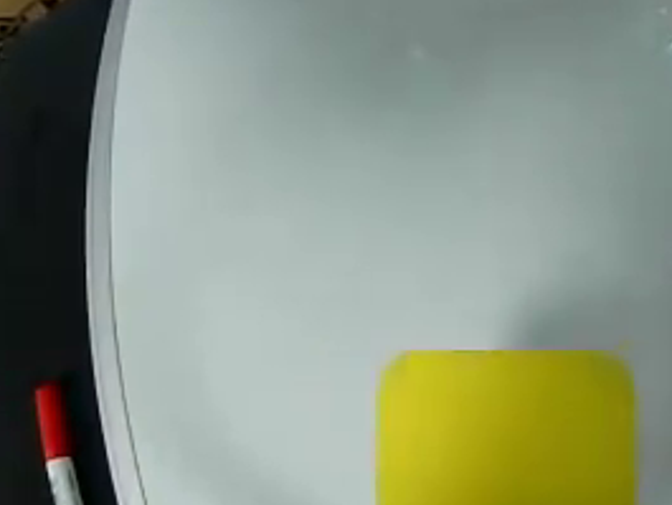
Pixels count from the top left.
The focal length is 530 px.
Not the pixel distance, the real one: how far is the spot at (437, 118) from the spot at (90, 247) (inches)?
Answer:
7.3 inches or so.
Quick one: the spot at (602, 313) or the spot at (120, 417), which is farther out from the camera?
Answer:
It's the spot at (120, 417).
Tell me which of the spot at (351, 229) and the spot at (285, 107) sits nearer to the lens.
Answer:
The spot at (351, 229), I think.
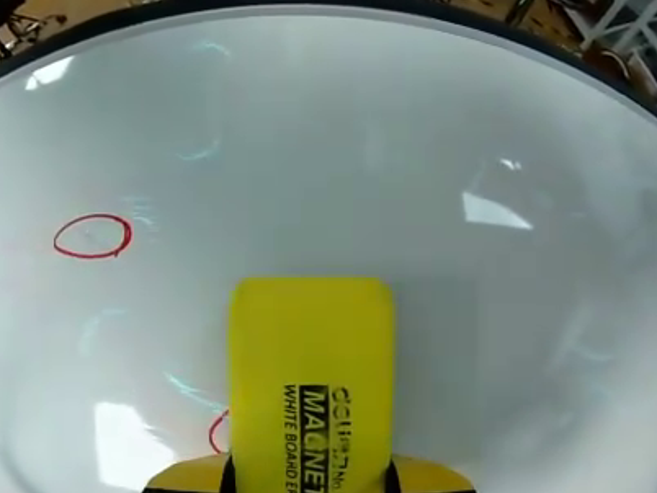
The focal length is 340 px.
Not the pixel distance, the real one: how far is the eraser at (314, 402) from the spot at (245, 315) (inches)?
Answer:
1.2 inches or so.
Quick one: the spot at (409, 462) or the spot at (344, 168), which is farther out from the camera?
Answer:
It's the spot at (344, 168).
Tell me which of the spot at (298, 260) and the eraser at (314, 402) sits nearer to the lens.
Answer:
The eraser at (314, 402), I think.
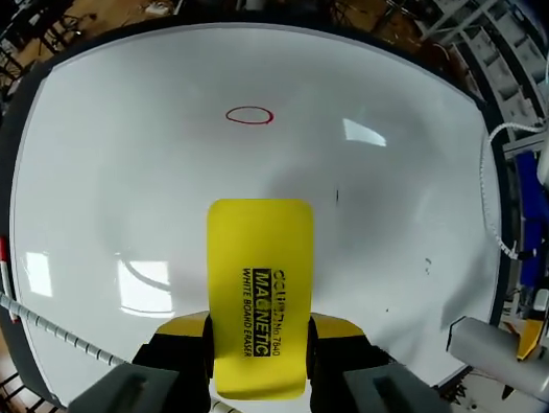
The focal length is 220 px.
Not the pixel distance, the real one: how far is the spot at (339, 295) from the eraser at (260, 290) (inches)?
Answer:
5.8 inches or so.
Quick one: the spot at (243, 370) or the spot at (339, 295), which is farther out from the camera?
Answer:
It's the spot at (339, 295).
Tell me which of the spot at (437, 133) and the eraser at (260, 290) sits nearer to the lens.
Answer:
The eraser at (260, 290), I think.
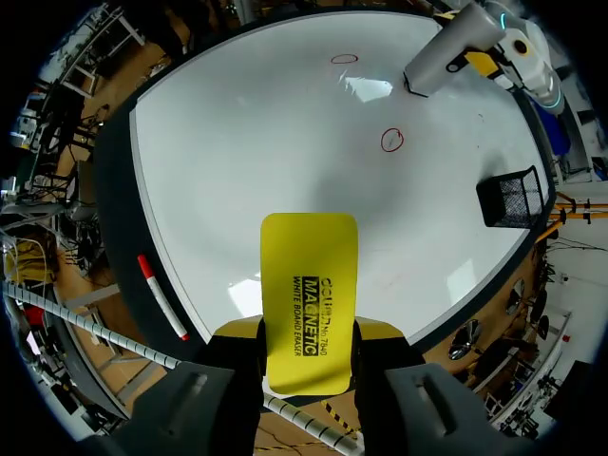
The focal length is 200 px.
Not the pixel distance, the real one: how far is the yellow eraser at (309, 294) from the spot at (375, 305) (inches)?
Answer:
7.1 inches or so.
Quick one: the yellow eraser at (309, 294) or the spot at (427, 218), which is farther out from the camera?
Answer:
It's the spot at (427, 218).
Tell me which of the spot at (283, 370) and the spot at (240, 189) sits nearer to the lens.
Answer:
The spot at (283, 370), I think.
